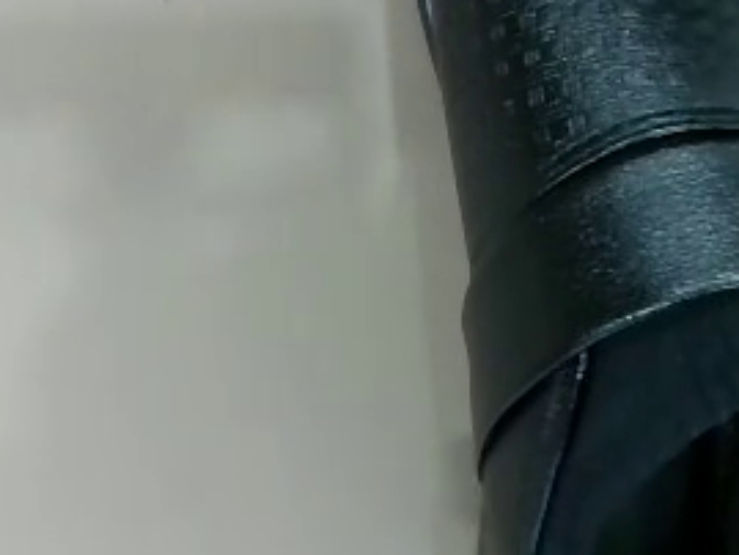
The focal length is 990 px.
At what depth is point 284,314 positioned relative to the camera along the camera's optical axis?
0.209m

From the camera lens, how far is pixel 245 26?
0.637 ft

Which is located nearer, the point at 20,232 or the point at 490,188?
the point at 490,188

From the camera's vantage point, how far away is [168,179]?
200 millimetres

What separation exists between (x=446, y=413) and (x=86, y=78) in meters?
0.105

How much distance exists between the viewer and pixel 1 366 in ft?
0.672

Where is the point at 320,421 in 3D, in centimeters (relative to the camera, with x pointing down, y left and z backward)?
(3.1, 1.1, -21.5)

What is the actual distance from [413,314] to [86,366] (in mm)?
71

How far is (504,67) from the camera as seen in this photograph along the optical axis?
0.491 ft

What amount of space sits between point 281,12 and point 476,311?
0.080 m

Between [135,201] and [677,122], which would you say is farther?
[135,201]

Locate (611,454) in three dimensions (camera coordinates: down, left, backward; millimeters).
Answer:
(23, -32, -128)

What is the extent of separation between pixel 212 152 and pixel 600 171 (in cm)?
9.0

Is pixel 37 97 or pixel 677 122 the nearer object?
pixel 677 122

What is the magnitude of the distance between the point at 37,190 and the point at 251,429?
0.069 metres

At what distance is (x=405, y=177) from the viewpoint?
0.204 metres

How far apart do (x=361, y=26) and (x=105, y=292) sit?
7.6cm

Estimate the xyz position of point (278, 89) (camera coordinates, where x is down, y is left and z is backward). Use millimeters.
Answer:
(-38, 18, -198)

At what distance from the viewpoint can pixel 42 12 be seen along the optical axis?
0.189 meters

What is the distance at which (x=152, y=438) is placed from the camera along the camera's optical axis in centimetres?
21.2

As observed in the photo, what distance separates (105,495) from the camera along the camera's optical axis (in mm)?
214
